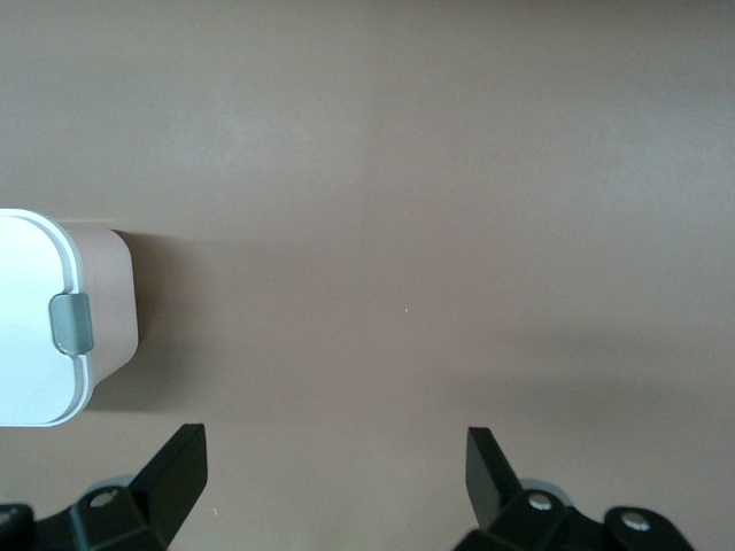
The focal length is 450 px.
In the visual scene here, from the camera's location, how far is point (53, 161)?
1.935 ft

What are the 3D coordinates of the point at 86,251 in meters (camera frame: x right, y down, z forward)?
(-0.307, -0.027, 0.477)

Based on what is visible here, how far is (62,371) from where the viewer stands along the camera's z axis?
43.2 cm

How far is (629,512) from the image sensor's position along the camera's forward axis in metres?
0.098

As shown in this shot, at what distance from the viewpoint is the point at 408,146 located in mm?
552

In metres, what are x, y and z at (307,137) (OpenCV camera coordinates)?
(-0.080, -0.177, 0.560)

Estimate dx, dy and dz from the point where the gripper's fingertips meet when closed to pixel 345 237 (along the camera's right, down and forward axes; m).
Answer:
(-0.022, -0.112, 0.410)

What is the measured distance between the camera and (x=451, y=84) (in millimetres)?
537

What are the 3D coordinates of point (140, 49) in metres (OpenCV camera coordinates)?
(-0.292, -0.290, 0.560)

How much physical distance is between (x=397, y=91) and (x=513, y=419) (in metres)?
0.450

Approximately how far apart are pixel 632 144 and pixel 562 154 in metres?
0.083

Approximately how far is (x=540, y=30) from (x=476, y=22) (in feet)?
0.250

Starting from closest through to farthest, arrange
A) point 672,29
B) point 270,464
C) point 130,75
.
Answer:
point 672,29 < point 130,75 < point 270,464

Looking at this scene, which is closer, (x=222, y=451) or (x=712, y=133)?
(x=712, y=133)

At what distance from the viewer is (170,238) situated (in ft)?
1.944

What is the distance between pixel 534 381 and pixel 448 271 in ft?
0.609

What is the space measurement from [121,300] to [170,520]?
493mm

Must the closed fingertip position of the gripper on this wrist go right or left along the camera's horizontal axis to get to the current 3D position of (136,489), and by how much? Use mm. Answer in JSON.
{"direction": "left", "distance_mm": 50}

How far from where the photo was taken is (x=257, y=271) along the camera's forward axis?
1.936 ft

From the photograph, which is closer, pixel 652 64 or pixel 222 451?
pixel 652 64

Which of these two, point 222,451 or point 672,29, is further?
point 222,451

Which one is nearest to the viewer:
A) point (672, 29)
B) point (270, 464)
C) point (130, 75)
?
point (672, 29)

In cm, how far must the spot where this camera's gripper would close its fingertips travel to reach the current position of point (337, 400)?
45.8

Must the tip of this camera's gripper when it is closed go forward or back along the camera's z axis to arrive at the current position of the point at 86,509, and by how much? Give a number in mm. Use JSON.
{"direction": "back", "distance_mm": 61}

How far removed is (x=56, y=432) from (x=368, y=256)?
53.0cm

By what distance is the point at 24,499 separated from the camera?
0.668 meters

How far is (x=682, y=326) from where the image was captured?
1.826 feet
